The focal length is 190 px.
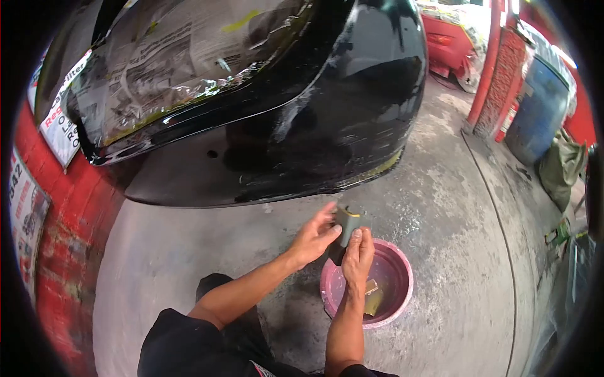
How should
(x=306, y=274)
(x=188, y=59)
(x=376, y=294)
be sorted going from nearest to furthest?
(x=188, y=59) < (x=376, y=294) < (x=306, y=274)

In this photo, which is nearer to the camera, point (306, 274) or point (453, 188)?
point (306, 274)

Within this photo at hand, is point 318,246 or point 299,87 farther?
point 318,246

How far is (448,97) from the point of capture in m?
1.48

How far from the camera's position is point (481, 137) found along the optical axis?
0.99 meters

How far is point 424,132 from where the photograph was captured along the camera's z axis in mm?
1146

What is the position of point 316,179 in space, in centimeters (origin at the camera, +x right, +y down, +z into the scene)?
(2.4, -3.4, 46.7)

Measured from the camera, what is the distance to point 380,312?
1.600 ft

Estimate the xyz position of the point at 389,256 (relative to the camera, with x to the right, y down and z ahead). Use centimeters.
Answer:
(26.8, 20.5, 56.1)

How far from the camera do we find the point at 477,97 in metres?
0.86

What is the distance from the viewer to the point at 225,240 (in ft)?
2.82

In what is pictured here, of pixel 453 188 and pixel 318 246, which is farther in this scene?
pixel 453 188

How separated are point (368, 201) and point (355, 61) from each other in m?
0.74

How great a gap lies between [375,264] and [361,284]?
28.9 cm

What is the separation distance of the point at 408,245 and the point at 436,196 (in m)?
0.35

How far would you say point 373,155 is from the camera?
16.54 inches

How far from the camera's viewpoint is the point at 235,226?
885 millimetres

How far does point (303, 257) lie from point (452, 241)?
0.79m

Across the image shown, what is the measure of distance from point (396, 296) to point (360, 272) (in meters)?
0.29

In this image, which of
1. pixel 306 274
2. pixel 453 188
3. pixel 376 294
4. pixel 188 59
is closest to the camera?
pixel 188 59

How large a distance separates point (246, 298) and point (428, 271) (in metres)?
0.72

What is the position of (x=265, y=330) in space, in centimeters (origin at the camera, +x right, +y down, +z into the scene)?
(-16.3, 54.9, 61.8)

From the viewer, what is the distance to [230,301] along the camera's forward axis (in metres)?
0.29
